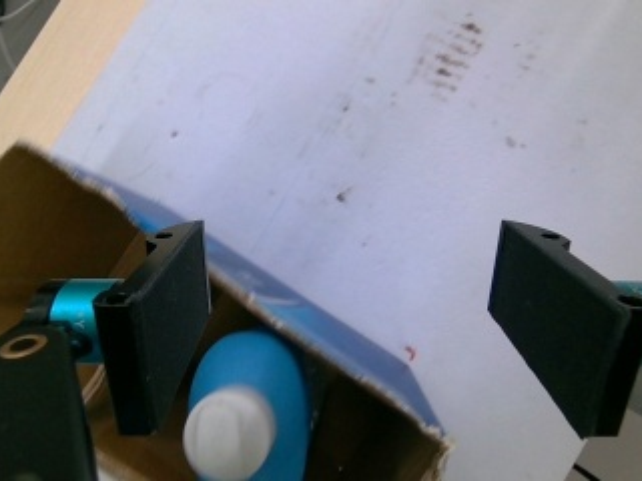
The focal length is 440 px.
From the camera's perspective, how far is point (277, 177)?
36.4cm

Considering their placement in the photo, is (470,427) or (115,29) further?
(115,29)

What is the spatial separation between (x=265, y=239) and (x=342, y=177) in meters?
0.081

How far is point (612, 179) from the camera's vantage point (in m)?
0.348

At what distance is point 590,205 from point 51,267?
402 millimetres

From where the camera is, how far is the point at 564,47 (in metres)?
0.360

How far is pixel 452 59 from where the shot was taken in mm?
365

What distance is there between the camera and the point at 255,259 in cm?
35.8

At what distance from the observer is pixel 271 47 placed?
37.6cm

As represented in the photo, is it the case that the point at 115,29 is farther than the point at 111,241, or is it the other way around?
the point at 115,29

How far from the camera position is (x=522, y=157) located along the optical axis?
354 millimetres

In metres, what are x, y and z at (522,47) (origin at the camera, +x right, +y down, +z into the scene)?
(0.167, -0.161, 0.362)

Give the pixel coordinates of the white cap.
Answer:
(231, 433)

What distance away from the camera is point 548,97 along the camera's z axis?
35.7 cm

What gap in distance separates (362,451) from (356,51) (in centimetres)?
32.3

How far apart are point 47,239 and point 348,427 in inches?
9.90

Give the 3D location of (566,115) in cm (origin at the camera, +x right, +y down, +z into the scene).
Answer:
(19.9, -10.2, 35.5)

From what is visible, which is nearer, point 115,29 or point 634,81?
point 634,81
